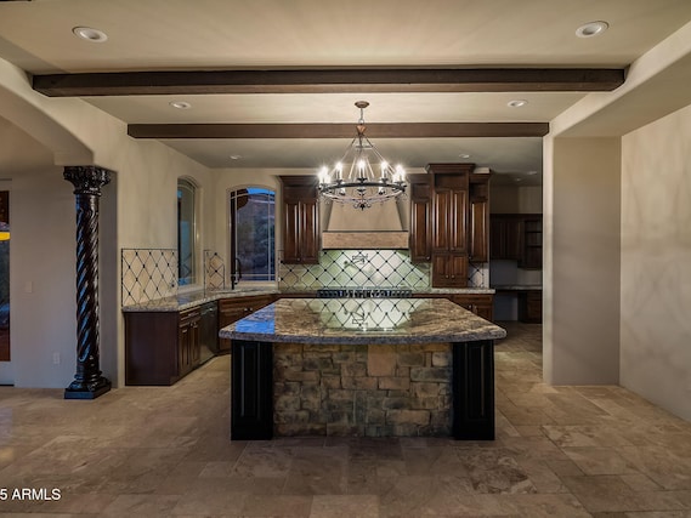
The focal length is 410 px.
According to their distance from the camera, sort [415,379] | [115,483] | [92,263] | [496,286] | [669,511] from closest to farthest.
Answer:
[669,511], [115,483], [415,379], [92,263], [496,286]

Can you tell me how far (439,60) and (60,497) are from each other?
3.61 meters

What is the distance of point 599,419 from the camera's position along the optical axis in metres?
3.35

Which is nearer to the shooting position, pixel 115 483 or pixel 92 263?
pixel 115 483

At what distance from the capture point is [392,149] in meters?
5.18

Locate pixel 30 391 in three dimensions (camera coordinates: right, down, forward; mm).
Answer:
(-3188, 1344, 4318)

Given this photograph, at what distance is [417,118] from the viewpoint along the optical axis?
13.4 ft

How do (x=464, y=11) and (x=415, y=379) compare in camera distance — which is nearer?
(x=464, y=11)

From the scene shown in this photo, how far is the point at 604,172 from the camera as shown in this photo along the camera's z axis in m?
4.15

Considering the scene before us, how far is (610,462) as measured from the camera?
2.64m

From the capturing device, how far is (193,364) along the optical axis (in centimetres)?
481

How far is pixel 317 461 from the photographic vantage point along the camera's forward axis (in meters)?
2.73

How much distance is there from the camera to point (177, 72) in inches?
123

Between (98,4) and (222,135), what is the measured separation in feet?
6.95

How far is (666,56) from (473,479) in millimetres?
2899

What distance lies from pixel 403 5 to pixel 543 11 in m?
0.78

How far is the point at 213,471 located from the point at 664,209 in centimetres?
417

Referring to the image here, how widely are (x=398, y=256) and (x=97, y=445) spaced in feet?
14.8

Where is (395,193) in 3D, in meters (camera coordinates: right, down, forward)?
(0.46, -0.60, 3.73)

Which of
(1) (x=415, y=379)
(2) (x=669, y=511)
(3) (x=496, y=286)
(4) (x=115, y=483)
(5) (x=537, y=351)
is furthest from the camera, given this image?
(3) (x=496, y=286)

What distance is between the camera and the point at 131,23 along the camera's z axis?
2459 mm

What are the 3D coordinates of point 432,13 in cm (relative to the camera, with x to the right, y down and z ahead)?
(50, -139, 231)

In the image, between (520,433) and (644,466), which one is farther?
(520,433)
